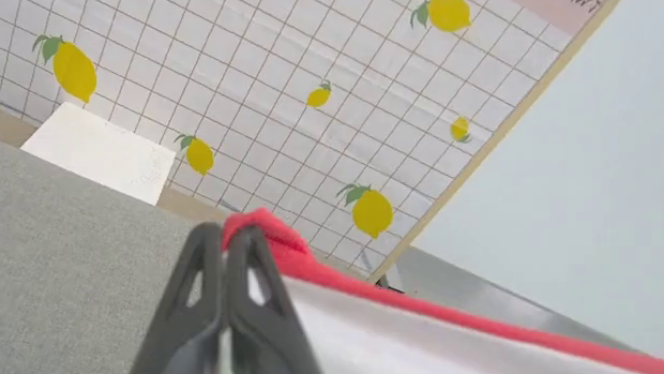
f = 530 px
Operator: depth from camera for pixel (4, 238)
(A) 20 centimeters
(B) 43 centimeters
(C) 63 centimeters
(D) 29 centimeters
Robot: (D) 29 centimeters
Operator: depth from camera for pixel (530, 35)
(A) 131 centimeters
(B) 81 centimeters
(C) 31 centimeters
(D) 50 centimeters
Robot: (B) 81 centimeters
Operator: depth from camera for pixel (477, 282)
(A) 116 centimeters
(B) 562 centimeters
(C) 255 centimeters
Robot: (A) 116 centimeters
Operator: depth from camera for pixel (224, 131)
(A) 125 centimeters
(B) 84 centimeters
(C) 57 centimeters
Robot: (B) 84 centimeters
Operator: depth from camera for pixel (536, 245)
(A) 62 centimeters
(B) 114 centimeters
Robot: (B) 114 centimeters
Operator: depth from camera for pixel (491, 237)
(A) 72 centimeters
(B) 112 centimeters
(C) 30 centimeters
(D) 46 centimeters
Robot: (B) 112 centimeters
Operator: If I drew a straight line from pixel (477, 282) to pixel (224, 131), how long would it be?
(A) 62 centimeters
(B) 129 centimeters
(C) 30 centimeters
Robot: (A) 62 centimeters
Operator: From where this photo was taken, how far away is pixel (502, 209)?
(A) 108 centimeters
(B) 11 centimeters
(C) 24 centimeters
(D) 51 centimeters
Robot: (A) 108 centimeters
